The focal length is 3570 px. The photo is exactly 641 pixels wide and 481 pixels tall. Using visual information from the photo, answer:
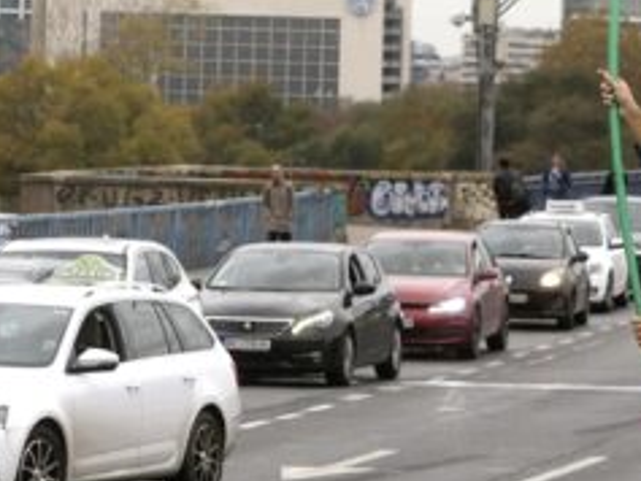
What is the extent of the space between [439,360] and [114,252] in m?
6.91

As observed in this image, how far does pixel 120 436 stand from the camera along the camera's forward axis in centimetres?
2174

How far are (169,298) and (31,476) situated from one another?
2.74 meters

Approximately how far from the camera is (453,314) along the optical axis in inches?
1591

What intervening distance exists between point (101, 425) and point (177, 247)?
123ft

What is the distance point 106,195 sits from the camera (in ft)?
253

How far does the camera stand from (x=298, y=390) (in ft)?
116

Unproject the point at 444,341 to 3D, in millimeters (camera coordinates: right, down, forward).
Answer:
(1413, 1152, 40580)

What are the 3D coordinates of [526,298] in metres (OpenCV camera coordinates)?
(2.70, 0.77, 47.02)

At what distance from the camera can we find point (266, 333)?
35.4m

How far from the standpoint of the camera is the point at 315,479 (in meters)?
24.9

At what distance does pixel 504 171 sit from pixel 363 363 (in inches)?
964

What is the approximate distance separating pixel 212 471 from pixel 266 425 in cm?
760

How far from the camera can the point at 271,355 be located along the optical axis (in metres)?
35.4

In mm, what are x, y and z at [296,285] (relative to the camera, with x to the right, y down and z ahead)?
(-246, 452, 36161)

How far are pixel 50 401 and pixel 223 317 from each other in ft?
47.5

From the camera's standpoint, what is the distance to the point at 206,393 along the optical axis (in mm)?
22757

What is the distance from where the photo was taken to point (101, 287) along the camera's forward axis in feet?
73.8
